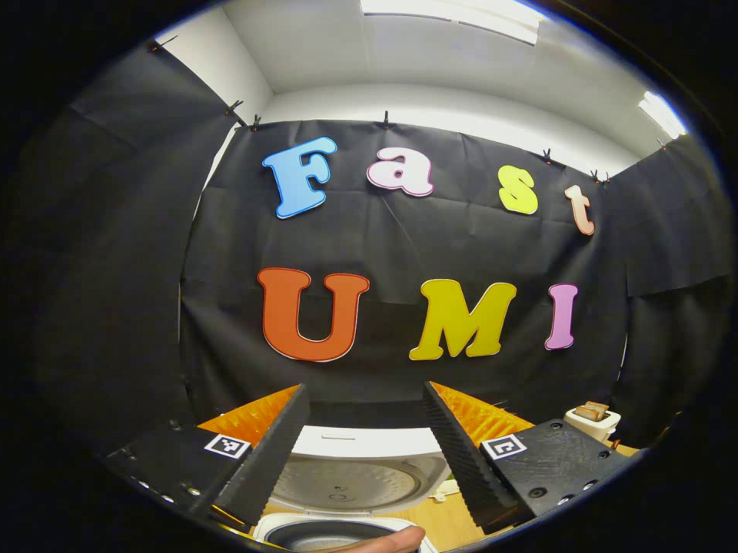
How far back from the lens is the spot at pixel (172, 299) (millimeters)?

537 millimeters

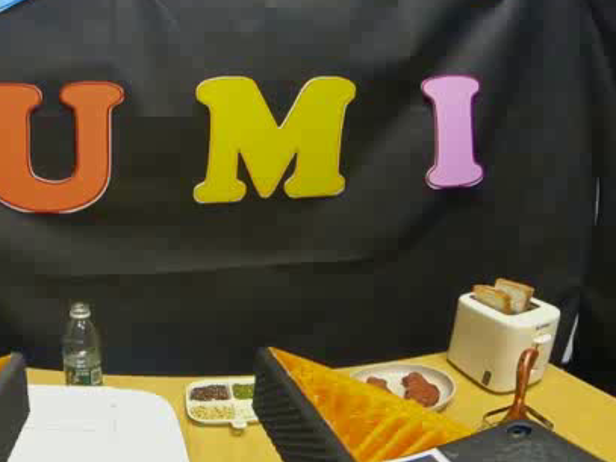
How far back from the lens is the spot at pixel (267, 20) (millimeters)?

876 millimeters

